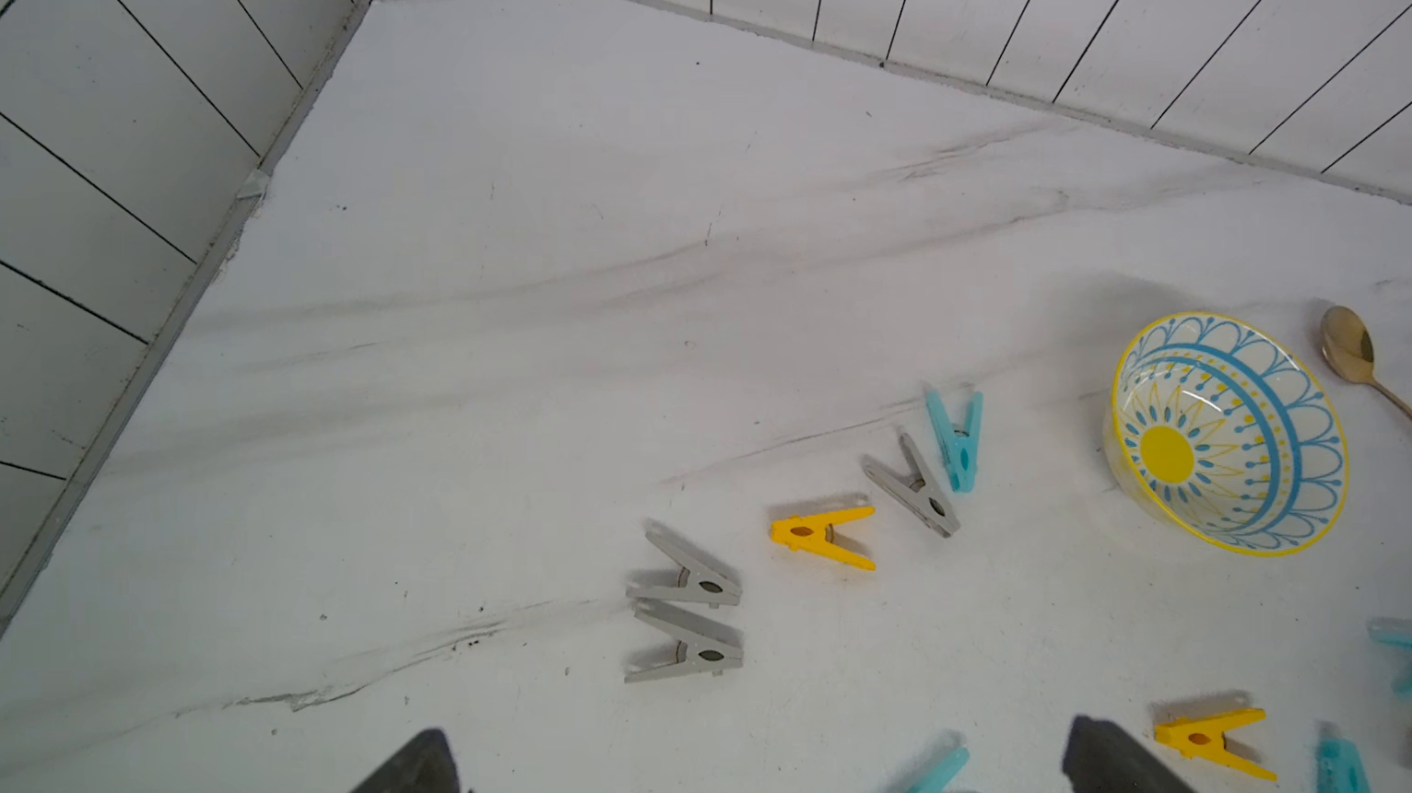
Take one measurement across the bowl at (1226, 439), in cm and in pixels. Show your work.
Real size ≈ 10.6 cm
Edge pixels: (1187, 529), (1275, 340)
Apparent size = √((1275 − 1187)² + (529 − 340)²) = 208 px
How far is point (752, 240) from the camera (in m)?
0.386
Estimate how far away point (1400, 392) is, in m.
0.394
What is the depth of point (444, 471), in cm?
32.1
